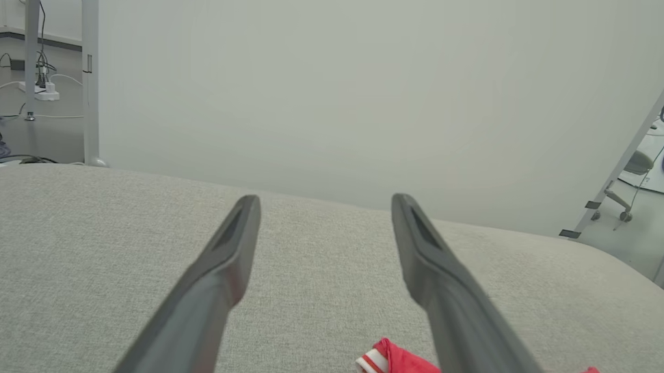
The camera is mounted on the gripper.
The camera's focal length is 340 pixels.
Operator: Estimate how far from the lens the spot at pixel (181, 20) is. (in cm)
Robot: 58.4
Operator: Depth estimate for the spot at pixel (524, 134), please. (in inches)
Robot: 30.3
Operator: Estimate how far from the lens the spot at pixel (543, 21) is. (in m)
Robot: 0.656
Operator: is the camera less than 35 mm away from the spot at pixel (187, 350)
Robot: nope
